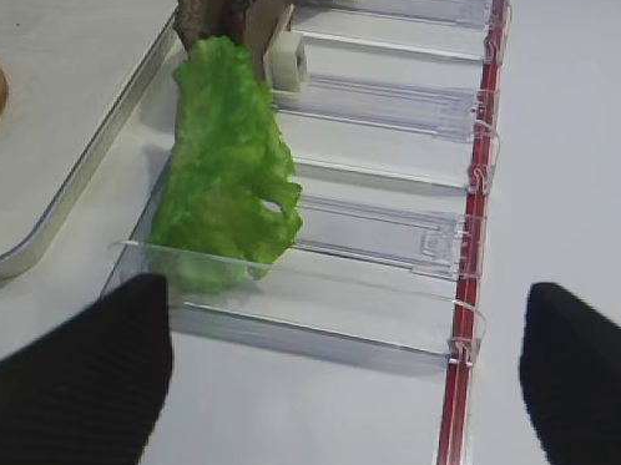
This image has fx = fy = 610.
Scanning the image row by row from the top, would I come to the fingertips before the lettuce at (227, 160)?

no

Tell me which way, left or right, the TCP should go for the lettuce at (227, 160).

left

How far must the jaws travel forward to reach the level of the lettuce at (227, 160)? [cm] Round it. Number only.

16

